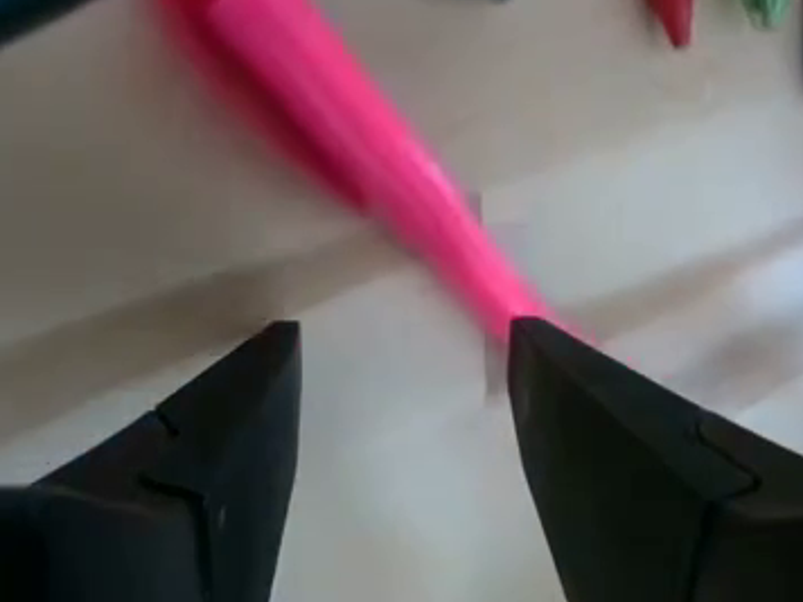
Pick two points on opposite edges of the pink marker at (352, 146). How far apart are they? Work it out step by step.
True size ≈ 1.5 cm
Opposite edges: (314, 177), (395, 113)
Size in the image = √((395 − 314)² + (177 − 113)²) = 103 px
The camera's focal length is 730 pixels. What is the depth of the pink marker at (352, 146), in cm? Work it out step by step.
Depth = focal length × true size ÷ size in the image = 730 × 1.5 ÷ 103 = 10.6 cm
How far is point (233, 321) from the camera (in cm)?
11.0
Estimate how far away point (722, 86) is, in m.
0.154
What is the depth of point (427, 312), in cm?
13.0
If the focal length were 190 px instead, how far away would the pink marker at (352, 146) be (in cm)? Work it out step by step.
Depth = focal length × true size ÷ size in the image = 190 × 1.5 ÷ 103 = 2.8 cm
